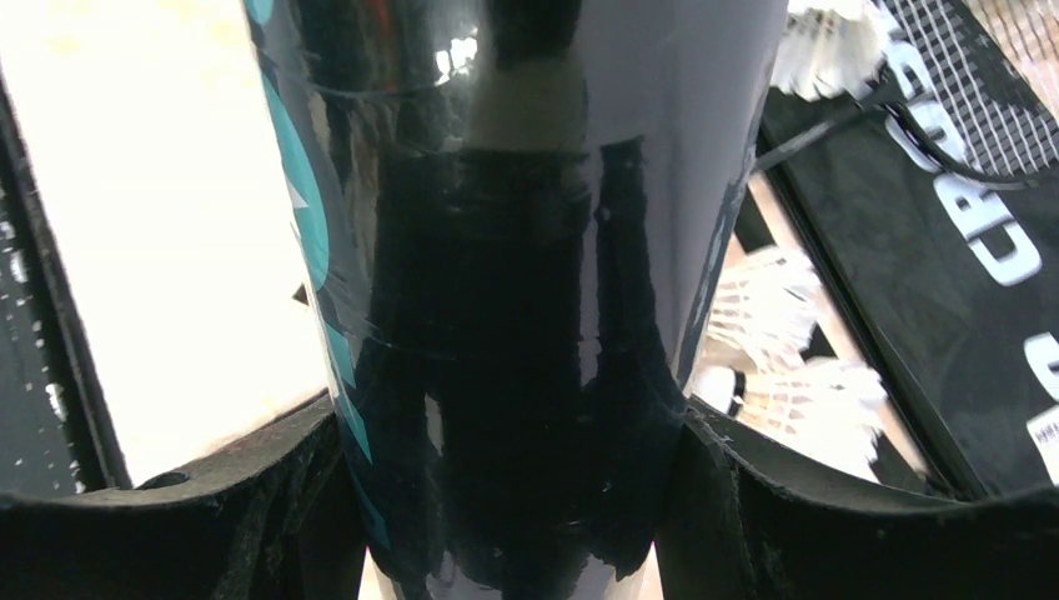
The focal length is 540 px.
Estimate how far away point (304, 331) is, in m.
0.266
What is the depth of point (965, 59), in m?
0.324
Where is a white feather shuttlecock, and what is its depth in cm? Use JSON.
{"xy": [766, 299], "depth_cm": 26.1}
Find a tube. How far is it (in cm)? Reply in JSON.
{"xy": [516, 134], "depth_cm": 5.2}
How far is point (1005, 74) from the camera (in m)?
0.328
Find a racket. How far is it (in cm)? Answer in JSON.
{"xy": [983, 40], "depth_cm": 32.6}
